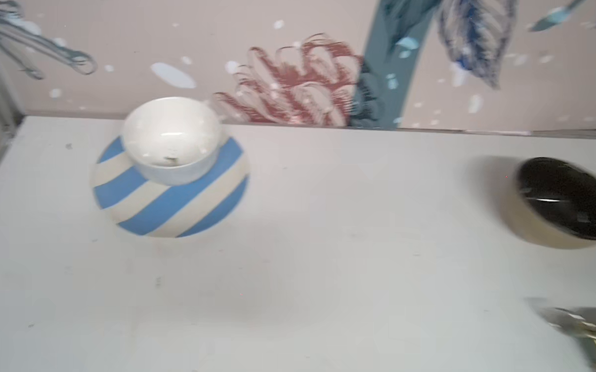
**Question:** What's the extra depth of the spot at pixel (425, 196) beyond the spot at pixel (87, 238)? In cm, please. Tell me briefly.
**Answer:** Around 13.4 cm, I think.

**Question:** Which sits in front relative to the camera, the spot at pixel (58, 255) or the spot at pixel (62, 110)? Tell me briefly.
**Answer:** Closer: the spot at pixel (58, 255)

**Question:** Tell which is farther away: the spot at pixel (492, 17) or the spot at pixel (523, 198). Tell me briefly.
**Answer:** Looks like the spot at pixel (492, 17).

